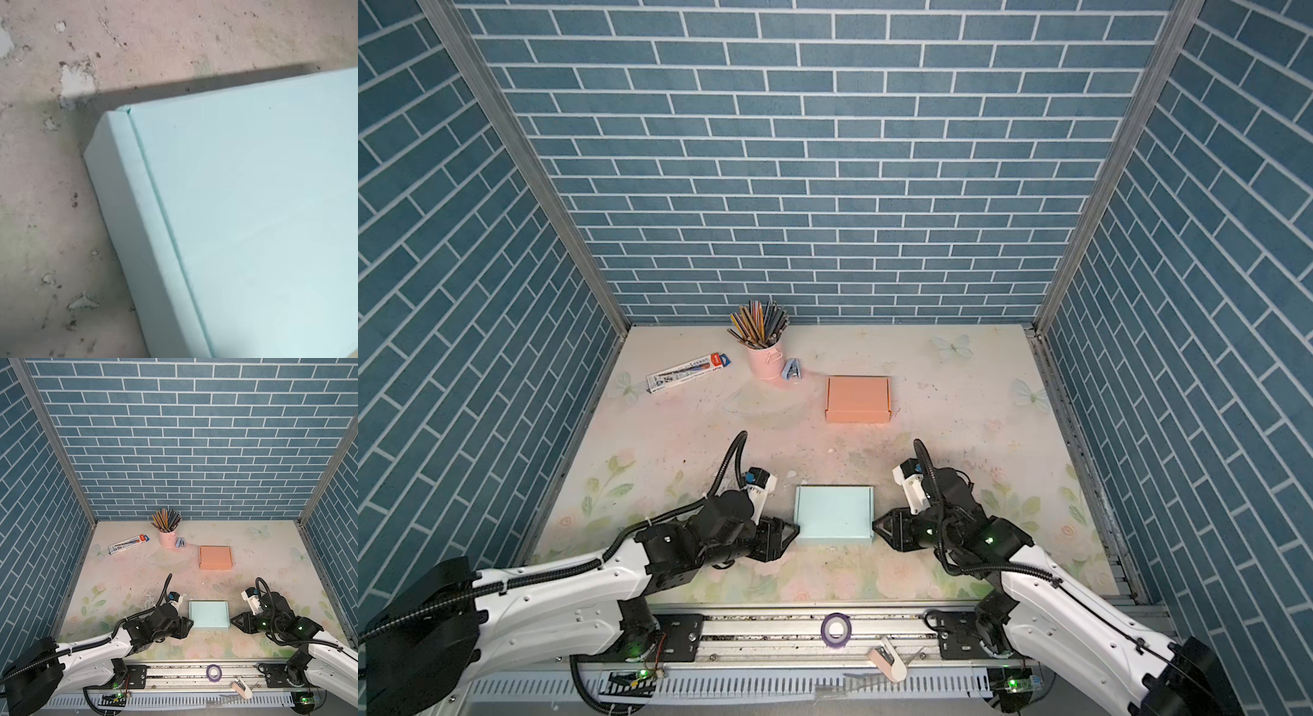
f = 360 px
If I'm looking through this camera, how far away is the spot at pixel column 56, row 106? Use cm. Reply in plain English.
Relative to the camera, the spot at pixel column 56, row 106 sits at a depth of 14.7 cm.
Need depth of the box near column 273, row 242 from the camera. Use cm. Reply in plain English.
From where the picture was taken, the box near column 273, row 242 is about 12.5 cm away.
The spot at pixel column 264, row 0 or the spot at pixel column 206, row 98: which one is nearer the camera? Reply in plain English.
Of the spot at pixel column 264, row 0 and the spot at pixel column 206, row 98, the lower depth value goes to the spot at pixel column 206, row 98.
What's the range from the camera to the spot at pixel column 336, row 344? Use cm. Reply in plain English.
From where the picture was taken, the spot at pixel column 336, row 344 is about 12.6 cm away.
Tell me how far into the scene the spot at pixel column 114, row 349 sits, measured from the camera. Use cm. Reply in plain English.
The spot at pixel column 114, row 349 lies at roughly 13.2 cm from the camera.
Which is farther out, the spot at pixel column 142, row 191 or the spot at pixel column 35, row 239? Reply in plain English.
Checking the spot at pixel column 142, row 191 against the spot at pixel column 35, row 239, the farther from the camera turns out to be the spot at pixel column 35, row 239.
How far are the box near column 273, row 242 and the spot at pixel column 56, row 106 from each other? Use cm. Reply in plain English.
A string stretched from the box near column 273, row 242 to the spot at pixel column 56, row 106 would measure 9.7 cm.
